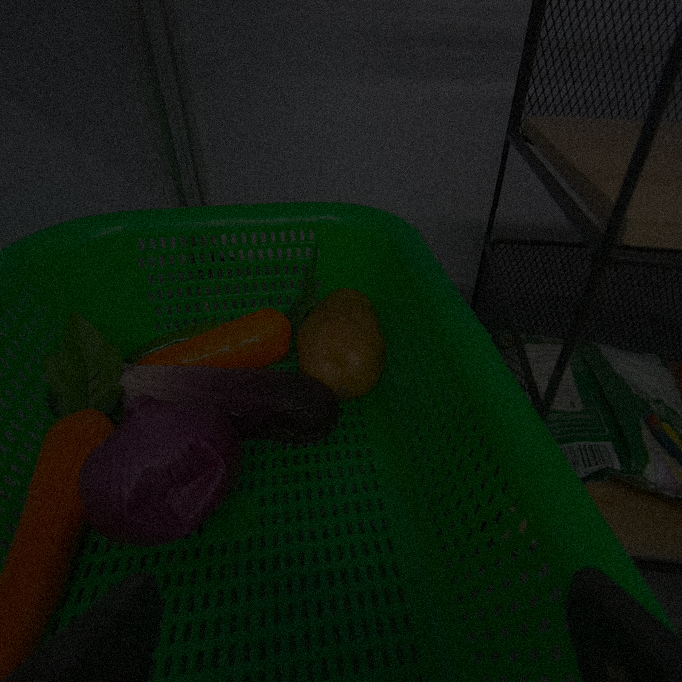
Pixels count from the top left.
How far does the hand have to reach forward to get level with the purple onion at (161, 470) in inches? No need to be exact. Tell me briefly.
Around 3 inches forward.
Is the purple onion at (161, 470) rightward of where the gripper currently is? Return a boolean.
False
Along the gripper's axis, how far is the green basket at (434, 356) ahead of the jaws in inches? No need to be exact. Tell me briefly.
About 5 inches along the axis.
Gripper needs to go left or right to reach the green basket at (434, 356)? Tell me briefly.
For the green basket at (434, 356), it's right.
